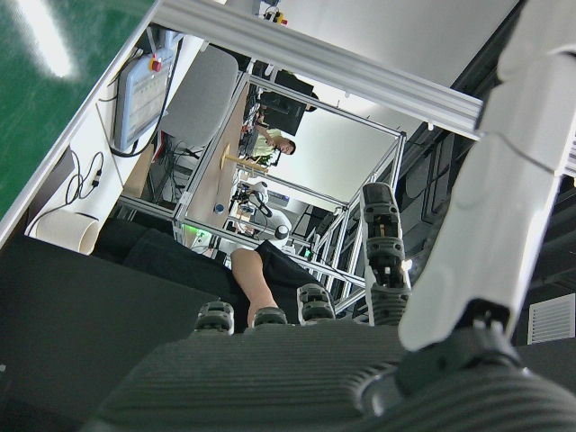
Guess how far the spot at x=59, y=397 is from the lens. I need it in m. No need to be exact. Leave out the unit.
0.56
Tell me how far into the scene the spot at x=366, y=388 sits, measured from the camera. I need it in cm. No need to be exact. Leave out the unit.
9
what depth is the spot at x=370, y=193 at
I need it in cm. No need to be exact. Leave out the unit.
22
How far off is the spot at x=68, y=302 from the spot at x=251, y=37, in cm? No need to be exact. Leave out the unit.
47
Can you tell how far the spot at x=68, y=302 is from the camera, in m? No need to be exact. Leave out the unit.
0.59
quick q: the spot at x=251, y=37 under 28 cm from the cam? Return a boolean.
False
